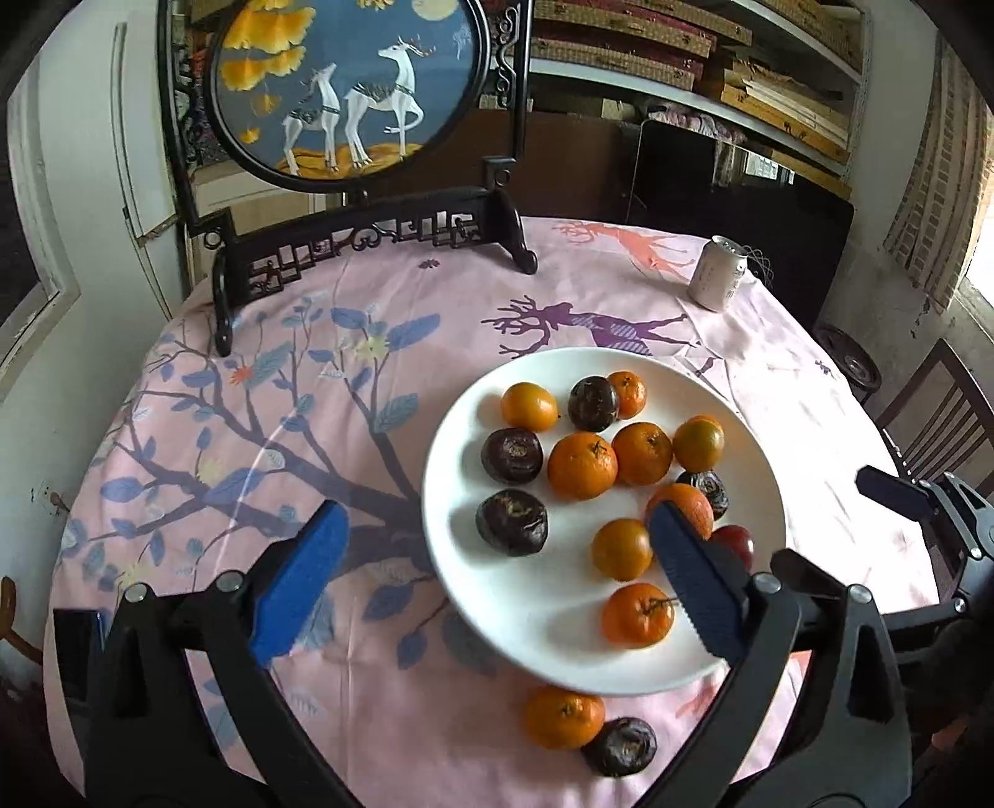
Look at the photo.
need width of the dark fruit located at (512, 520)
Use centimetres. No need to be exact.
4
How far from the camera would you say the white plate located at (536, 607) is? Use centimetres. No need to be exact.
19
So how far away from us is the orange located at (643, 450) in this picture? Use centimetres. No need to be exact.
24
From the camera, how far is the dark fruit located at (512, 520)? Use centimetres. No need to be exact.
21
